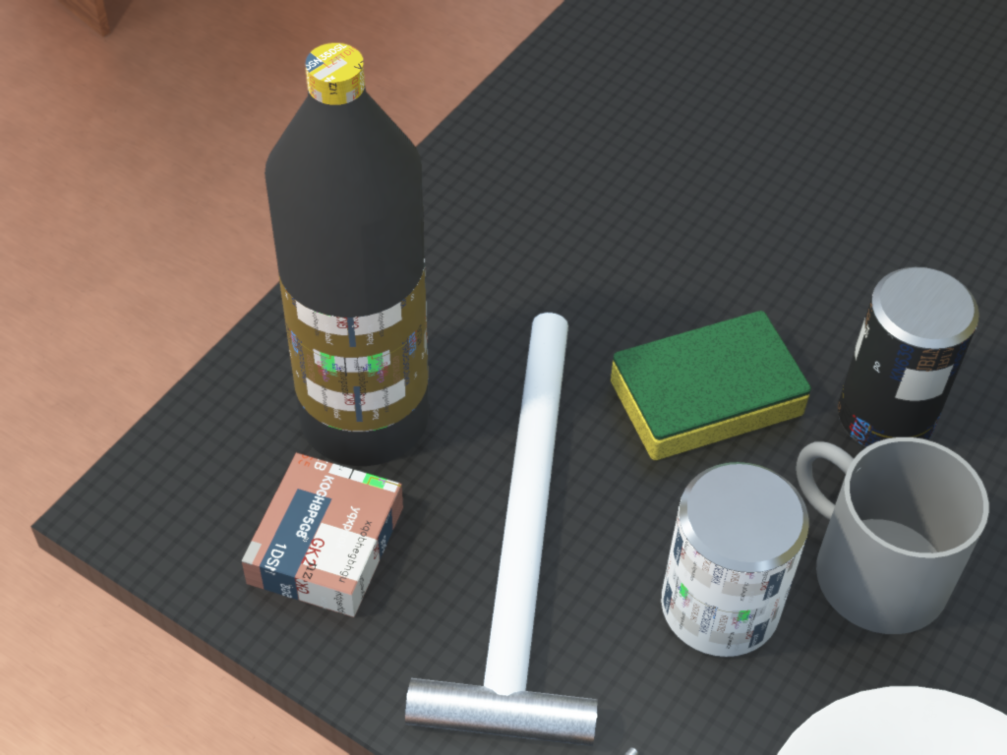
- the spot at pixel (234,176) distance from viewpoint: 219.5 centimetres.
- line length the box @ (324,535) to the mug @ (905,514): 37.0 centimetres.
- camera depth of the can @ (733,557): 87.6 centimetres.
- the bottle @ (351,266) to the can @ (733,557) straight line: 26.8 centimetres.
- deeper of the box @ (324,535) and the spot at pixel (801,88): The spot at pixel (801,88).
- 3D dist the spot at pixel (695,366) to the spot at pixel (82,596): 98.6 centimetres.
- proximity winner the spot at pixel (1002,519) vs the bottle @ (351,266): The bottle @ (351,266).
